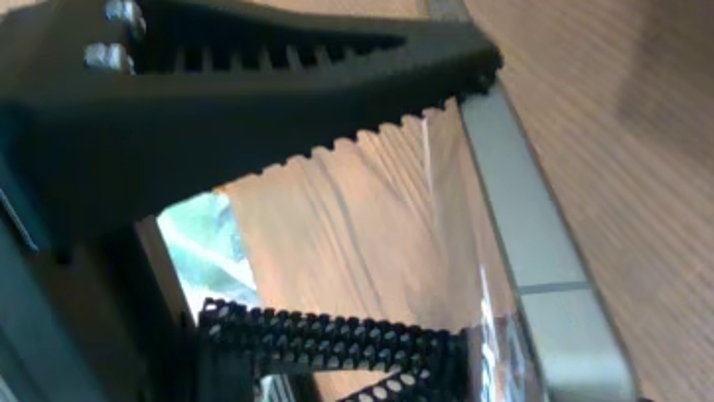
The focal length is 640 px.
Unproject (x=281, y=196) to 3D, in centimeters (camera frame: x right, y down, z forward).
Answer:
(-7.2, -0.4, 59.7)

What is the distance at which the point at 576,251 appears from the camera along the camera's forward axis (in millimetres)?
70

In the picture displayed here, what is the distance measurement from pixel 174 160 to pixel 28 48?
0.093 ft

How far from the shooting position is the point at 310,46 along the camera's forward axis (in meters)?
0.11

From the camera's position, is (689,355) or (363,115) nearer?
(363,115)

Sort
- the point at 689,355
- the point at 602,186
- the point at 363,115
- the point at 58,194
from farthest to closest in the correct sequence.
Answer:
the point at 602,186 > the point at 689,355 > the point at 363,115 > the point at 58,194

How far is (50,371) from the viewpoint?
91mm

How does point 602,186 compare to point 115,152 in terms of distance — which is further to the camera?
point 602,186

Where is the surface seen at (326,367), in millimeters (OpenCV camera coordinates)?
(-8, 43, 162)

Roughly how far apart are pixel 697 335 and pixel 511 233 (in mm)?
154

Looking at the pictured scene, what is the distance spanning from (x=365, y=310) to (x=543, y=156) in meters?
0.19

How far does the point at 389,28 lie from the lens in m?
0.11

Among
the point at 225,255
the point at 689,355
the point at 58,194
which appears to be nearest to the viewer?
the point at 58,194

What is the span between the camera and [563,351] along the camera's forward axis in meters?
0.06

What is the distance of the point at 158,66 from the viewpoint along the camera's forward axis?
115 millimetres

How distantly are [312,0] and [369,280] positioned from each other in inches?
9.56

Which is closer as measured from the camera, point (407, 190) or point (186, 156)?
point (186, 156)

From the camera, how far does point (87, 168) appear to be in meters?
0.08

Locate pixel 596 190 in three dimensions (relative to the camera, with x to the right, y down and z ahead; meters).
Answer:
(0.085, -0.003, 0.239)

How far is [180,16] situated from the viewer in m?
0.11

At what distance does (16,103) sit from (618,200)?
202 millimetres

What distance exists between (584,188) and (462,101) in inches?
6.03

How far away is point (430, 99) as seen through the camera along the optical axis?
4.18 inches
